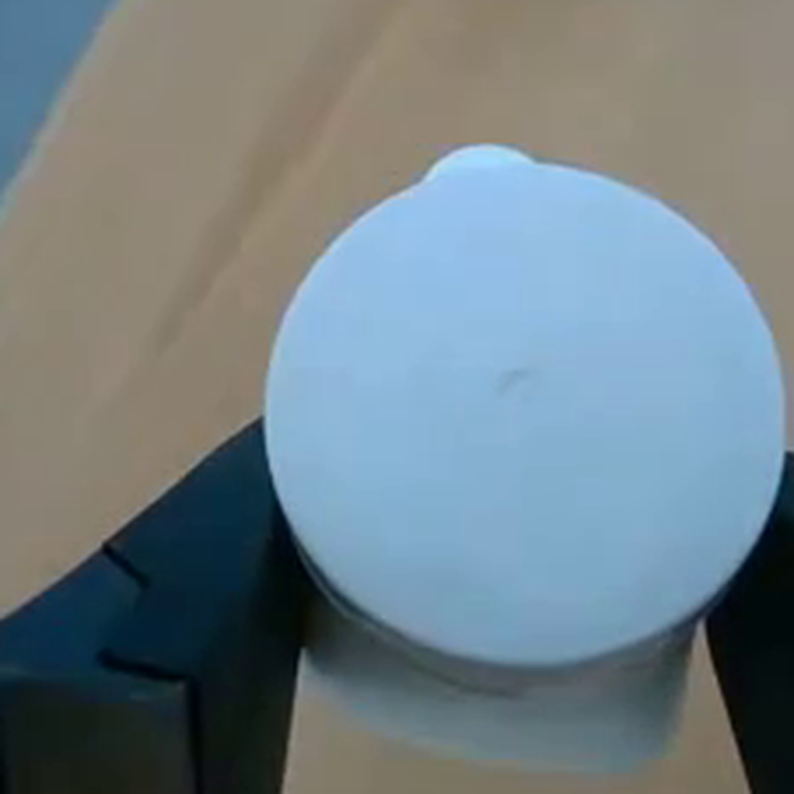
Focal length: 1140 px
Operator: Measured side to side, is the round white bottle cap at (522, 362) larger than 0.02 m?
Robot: yep
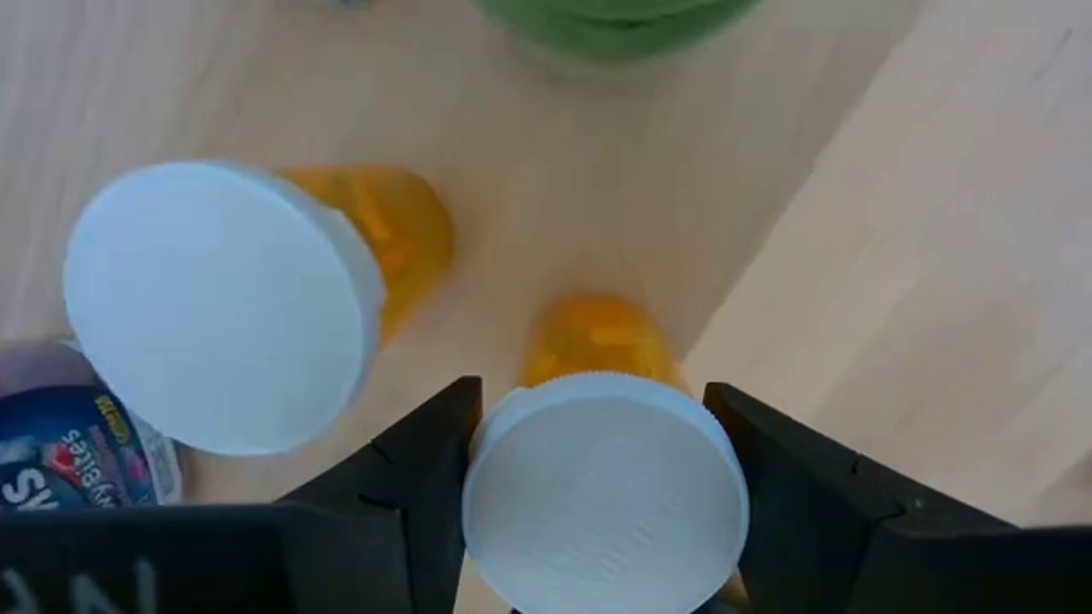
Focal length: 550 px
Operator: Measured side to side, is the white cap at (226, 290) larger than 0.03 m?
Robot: yep
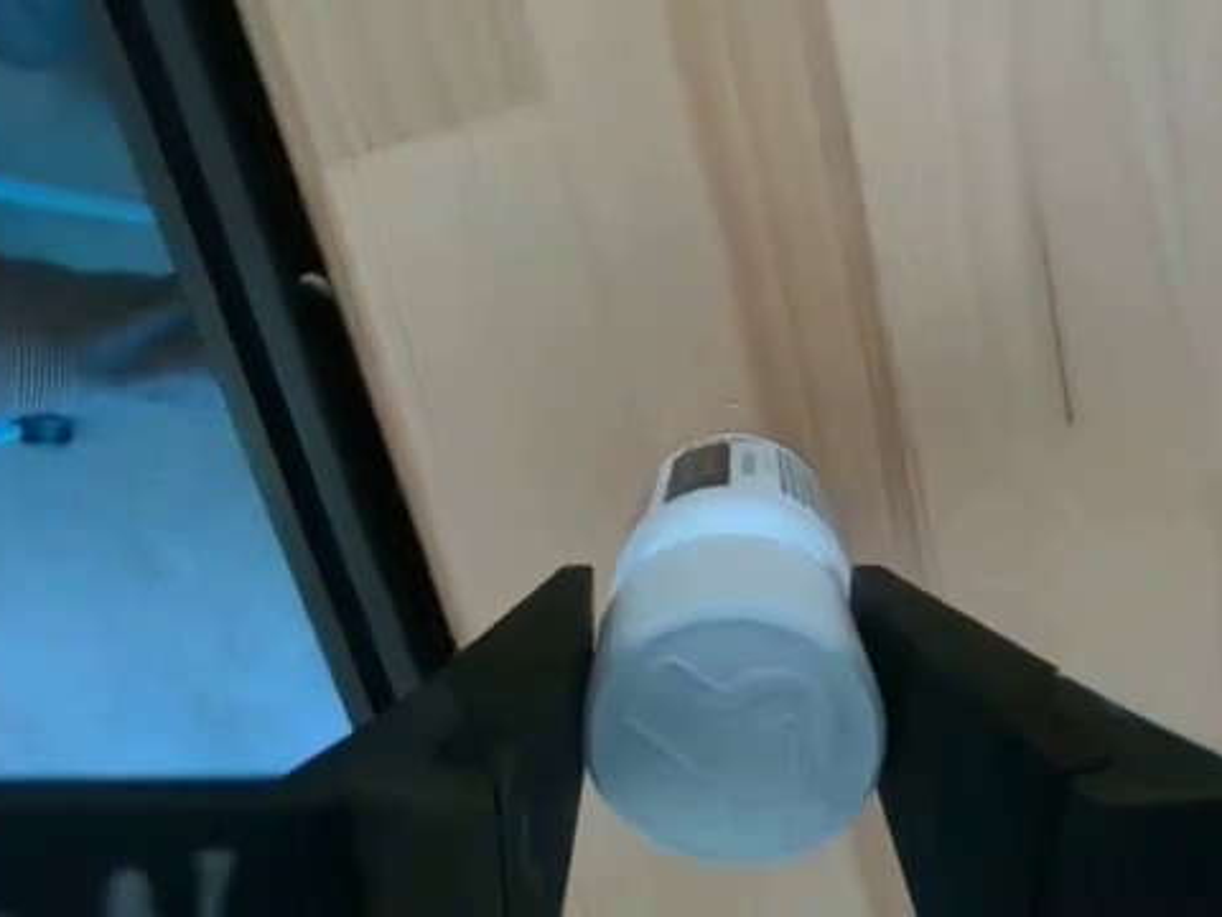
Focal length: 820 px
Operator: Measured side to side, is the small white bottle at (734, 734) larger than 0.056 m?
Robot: nope
